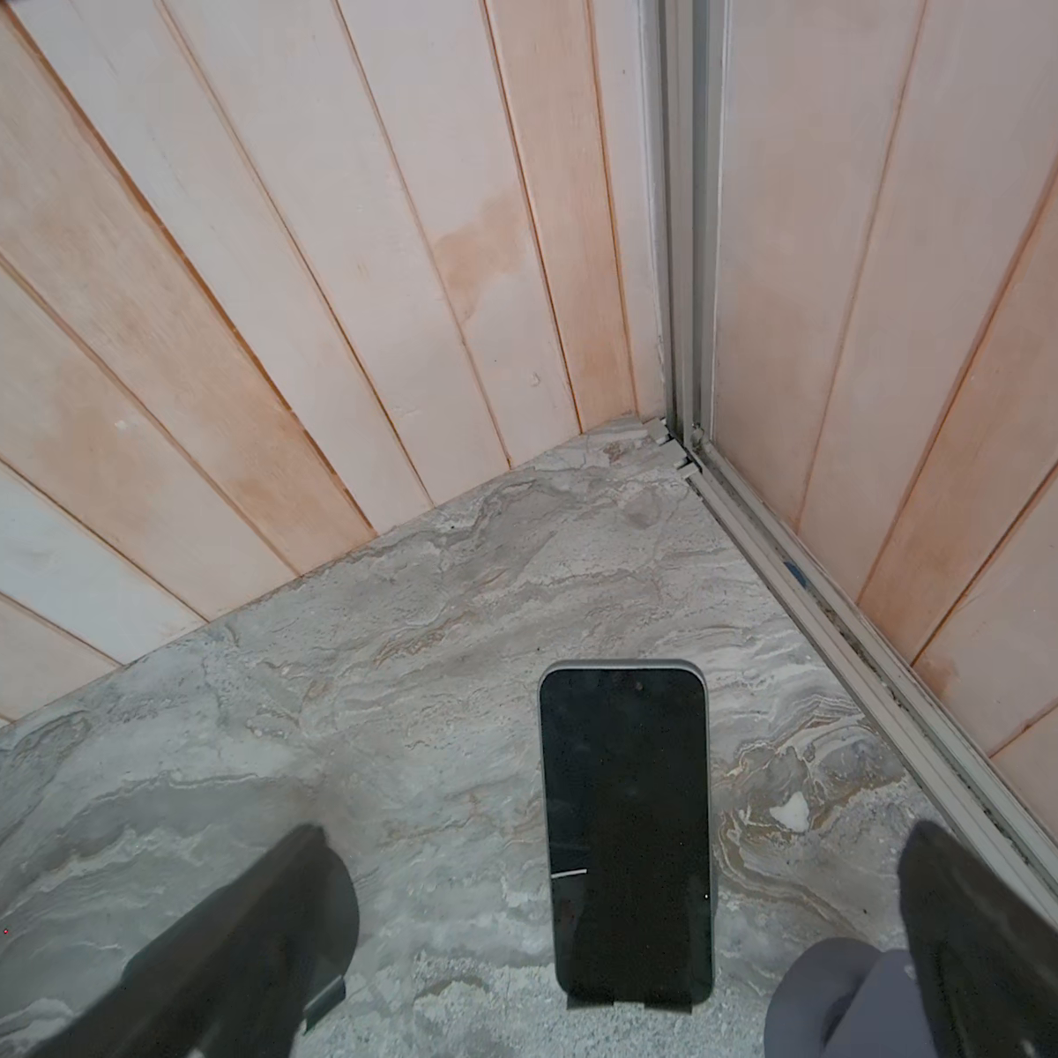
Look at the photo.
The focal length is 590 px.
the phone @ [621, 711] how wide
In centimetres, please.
6.9 centimetres
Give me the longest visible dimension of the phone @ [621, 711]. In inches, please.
5.8 inches
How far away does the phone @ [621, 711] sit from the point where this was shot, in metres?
0.246 metres
